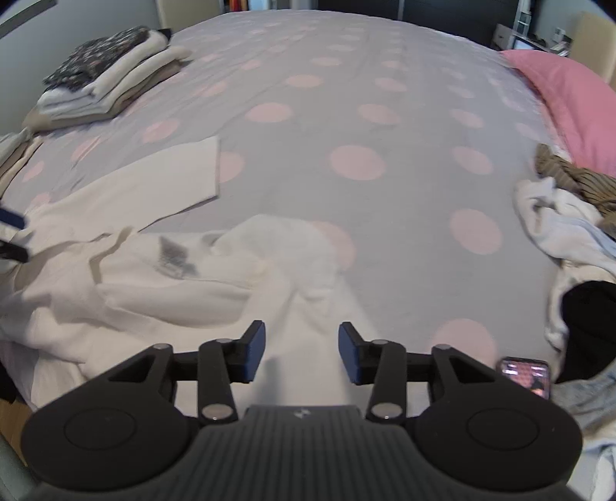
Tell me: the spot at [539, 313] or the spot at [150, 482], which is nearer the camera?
The spot at [150, 482] is nearer.
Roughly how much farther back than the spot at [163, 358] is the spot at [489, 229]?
21.7 cm behind.
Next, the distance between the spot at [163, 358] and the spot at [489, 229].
Around 35.0 cm, point to point.
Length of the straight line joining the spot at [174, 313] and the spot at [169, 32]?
80.8 cm or so.
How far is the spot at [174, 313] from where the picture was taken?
It's roughly 20.2 cm from the lens.
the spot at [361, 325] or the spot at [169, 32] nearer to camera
The spot at [361, 325] is nearer the lens.
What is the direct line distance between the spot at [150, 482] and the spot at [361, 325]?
Looks like 21.3 cm.
